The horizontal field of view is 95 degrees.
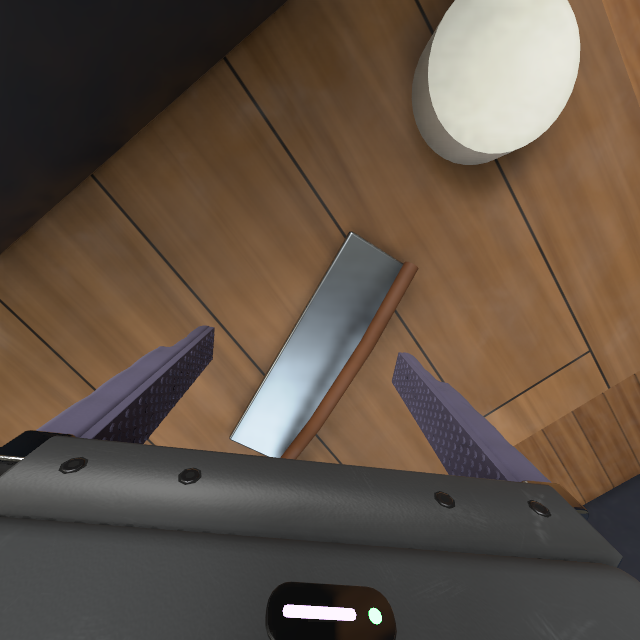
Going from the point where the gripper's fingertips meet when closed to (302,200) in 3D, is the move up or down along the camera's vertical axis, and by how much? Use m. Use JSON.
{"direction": "up", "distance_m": 0.120}

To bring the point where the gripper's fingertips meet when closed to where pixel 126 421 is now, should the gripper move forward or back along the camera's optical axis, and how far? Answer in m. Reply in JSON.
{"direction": "back", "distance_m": 0.105}

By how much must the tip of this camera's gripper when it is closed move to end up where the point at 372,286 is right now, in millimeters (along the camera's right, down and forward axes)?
(53, -53, 36)

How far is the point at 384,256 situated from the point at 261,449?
0.689 feet

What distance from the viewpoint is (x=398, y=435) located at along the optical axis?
290 mm

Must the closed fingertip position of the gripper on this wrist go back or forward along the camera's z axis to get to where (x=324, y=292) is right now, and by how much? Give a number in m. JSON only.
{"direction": "forward", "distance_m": 0.036}

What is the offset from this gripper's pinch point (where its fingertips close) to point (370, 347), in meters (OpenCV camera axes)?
(0.048, -0.004, 0.016)

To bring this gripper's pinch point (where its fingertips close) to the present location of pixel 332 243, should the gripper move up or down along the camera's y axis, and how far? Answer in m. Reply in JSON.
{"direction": "up", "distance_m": 0.088}

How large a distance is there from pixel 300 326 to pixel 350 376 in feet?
0.20

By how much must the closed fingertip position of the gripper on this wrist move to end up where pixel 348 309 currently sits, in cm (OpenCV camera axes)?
(3.4, -3.4, 4.0)

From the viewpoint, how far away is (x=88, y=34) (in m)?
0.13

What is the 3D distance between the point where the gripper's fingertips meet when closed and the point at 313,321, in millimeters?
48

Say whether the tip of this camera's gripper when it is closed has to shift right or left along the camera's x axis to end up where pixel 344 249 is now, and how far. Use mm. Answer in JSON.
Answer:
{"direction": "right", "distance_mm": 29}

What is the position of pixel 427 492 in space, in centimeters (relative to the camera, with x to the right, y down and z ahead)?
(2.6, 4.1, 7.0)

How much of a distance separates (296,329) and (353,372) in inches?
2.40

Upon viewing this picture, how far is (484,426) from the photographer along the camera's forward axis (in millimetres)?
125

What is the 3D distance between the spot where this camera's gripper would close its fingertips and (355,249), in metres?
0.10

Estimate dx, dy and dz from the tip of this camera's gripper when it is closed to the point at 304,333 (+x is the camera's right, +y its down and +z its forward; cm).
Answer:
(-0.4, -1.4, 4.4)

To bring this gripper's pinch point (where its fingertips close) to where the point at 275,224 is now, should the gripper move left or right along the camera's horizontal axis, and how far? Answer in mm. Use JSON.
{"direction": "left", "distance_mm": 26}

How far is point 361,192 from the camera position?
231 millimetres
